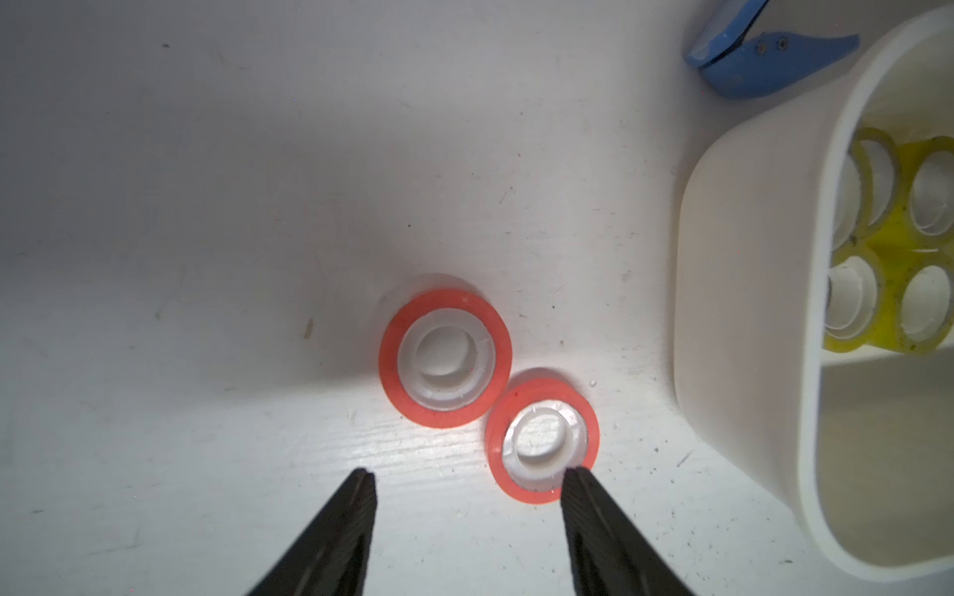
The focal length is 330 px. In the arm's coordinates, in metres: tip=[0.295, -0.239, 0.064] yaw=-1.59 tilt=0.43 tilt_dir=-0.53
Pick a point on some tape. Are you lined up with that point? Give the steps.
Tape: at (445, 356)
Going straight down, the gripper lands at: (449, 412)
Offset right in the picture ≈ -0.001 m
Offset up in the picture ≈ 0.021 m
Picture right, in the arm's axes = (cos(yaw), sin(yaw)) = (cos(-1.59), sin(-1.59)) = (-0.019, -1.000)
Picture up, in the arm's axes = (-sin(yaw), cos(yaw)) = (1.000, -0.019)
Move = offset right × picture right + offset up × picture up = -0.001 × (-0.019, -1.000) + 0.021 × (1.000, -0.019) = (0.021, 0.001) m
Goal = tip + move = (0.295, -0.239) + (0.021, 0.001) = (0.316, -0.238) m
Distance to move = √(0.021² + 0.001²) = 0.021 m
Lined up (within 0.02 m)? 0.021 ≥ 0.02, so no
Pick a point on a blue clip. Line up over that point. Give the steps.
Blue clip: at (747, 69)
Going straight down, the gripper lands at: (449, 412)
Offset right in the picture ≈ 0.120 m
Offset up in the picture ≈ 0.130 m
Picture right, in the arm's axes = (cos(yaw), sin(yaw)) = (cos(-1.59), sin(-1.59)) = (-0.019, -1.000)
Picture up, in the arm's axes = (-sin(yaw), cos(yaw)) = (1.000, -0.019)
Move = offset right × picture right + offset up × picture up = 0.120 × (-0.019, -1.000) + 0.130 × (1.000, -0.019) = (0.128, -0.122) m
Goal = tip + move = (0.295, -0.239) + (0.128, -0.122) = (0.423, -0.361) m
Distance to move = √(0.128² + (-0.122)²) = 0.177 m
Lined up to begin with (within 0.02 m)? 0.177 ≥ 0.02, so no
